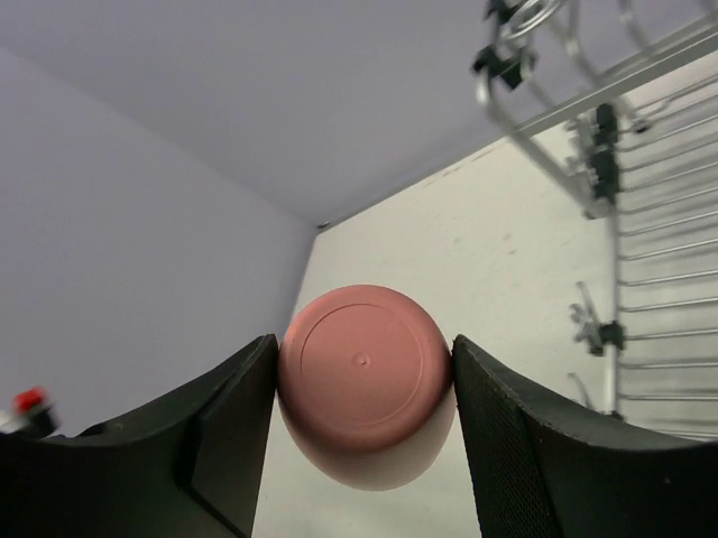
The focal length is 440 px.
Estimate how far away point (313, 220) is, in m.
1.067
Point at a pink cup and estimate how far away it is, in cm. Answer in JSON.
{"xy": [367, 400], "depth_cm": 12.7}
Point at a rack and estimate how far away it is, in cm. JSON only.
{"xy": [642, 167], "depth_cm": 45.0}
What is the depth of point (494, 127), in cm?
67.6
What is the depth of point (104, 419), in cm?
75.7
